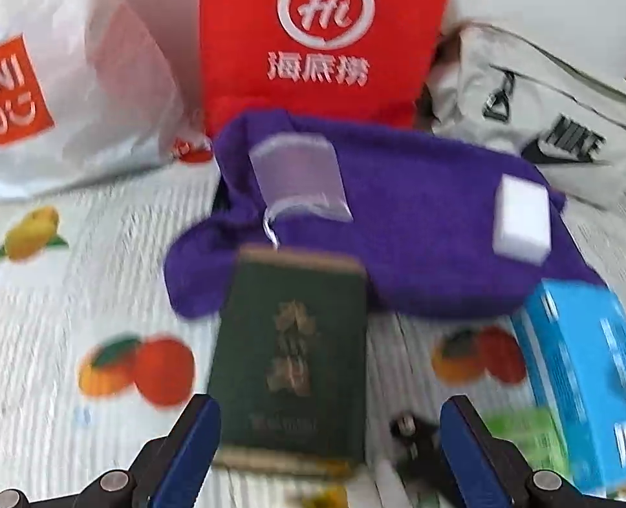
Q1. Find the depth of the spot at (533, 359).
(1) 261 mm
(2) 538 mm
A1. (1) 261 mm

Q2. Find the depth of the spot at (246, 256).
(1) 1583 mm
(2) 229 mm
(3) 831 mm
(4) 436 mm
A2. (2) 229 mm

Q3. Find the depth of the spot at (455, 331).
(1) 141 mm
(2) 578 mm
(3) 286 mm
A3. (3) 286 mm

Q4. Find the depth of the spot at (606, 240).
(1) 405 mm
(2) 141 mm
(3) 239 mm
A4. (1) 405 mm

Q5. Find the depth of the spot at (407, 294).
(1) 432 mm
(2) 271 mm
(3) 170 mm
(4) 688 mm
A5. (2) 271 mm

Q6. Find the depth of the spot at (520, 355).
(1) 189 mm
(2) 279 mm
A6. (2) 279 mm

